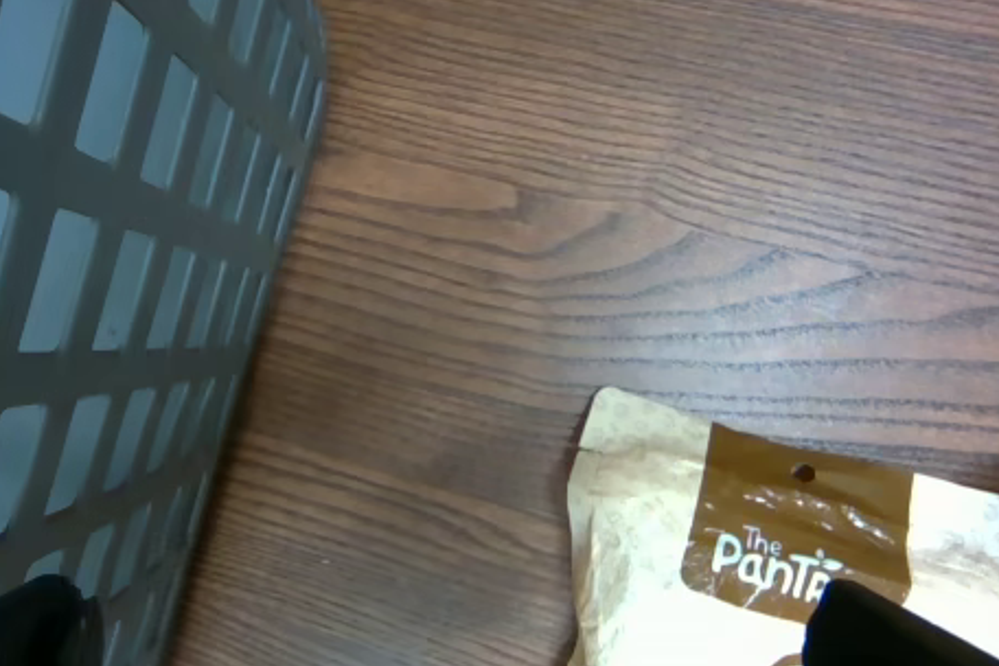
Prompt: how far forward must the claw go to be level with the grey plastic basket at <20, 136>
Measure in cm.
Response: Close to 6cm.

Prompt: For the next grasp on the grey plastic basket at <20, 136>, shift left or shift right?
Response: My answer: left.

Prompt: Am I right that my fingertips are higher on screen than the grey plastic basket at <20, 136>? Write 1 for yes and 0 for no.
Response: 0.

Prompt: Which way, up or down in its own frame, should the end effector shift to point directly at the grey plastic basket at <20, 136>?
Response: It's up in the gripper's frame.

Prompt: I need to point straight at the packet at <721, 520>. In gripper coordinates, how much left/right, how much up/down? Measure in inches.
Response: Shift 4in right and 3in down.

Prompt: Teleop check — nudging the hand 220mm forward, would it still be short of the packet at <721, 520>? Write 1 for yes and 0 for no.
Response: 0

